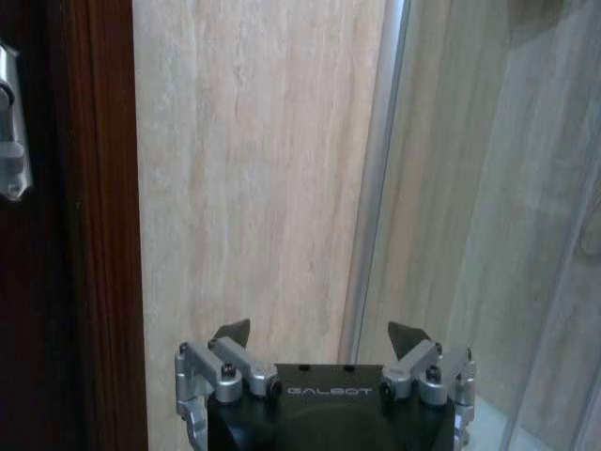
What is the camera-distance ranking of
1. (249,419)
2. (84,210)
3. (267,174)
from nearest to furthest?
(249,419)
(84,210)
(267,174)

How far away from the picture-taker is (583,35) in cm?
46.1

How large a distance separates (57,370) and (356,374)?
53.7cm

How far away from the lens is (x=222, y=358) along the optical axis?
0.495ft

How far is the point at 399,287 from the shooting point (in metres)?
0.70

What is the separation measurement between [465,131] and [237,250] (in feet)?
1.51

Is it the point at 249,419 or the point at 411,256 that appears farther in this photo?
the point at 411,256

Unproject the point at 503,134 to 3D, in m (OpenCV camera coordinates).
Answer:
(0.354, -0.127, 0.541)

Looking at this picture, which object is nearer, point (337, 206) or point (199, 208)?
point (199, 208)

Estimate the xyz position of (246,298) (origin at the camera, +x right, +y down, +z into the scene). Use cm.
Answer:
(-10.9, 9.6, 57.9)

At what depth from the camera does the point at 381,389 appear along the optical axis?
0.13m

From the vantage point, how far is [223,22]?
43.7 cm

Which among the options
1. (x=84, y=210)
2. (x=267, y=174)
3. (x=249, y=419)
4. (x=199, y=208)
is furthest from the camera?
(x=267, y=174)

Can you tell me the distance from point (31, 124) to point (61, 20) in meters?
0.12

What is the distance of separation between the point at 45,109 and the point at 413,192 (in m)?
0.64

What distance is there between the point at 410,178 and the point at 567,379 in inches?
14.80

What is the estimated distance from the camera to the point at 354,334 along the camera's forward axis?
78.2cm

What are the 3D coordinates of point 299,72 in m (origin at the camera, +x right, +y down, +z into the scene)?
(-0.009, -0.209, 0.544)

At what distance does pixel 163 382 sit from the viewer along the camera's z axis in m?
0.50

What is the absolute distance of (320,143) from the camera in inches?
24.27

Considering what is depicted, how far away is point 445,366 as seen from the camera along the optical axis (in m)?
0.14

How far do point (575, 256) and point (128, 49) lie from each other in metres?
0.68

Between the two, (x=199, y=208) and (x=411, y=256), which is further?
(x=411, y=256)
